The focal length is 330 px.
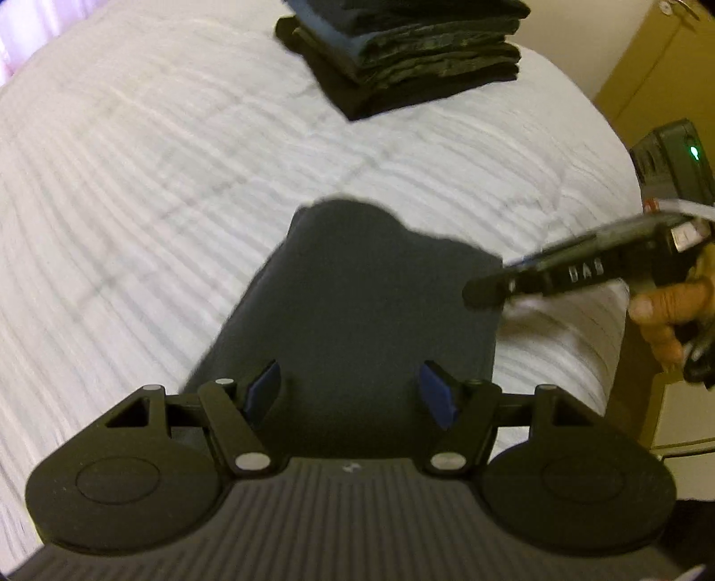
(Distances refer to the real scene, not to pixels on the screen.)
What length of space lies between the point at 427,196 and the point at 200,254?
8.91 inches

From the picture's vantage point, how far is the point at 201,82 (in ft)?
1.260

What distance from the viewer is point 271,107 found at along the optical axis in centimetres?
36.5

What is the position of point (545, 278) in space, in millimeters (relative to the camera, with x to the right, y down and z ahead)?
(108, -12, 170)

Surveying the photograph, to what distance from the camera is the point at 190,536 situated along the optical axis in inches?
1.52

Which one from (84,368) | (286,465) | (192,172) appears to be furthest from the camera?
(192,172)

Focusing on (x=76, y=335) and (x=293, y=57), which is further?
(x=293, y=57)

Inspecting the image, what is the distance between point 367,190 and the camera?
319 mm

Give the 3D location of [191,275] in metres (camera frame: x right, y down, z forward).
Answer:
(-0.147, -0.022, 0.273)

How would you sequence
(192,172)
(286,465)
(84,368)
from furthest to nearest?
(192,172), (84,368), (286,465)

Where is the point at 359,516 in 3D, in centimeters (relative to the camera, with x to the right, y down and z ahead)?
(0.0, 3.7, 4.9)

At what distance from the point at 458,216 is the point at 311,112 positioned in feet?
0.722

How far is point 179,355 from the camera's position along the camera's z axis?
24.6 cm

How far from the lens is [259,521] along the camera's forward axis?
0.045 metres

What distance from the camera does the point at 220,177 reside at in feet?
1.037

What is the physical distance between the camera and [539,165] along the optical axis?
1.204 feet

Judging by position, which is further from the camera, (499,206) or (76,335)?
(499,206)

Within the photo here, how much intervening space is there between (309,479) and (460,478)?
31 millimetres

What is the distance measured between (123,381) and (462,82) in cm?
55.1

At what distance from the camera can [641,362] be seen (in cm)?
102.7

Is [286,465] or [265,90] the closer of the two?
[286,465]

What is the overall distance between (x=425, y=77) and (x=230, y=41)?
369 millimetres

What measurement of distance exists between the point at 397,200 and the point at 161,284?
0.237 metres
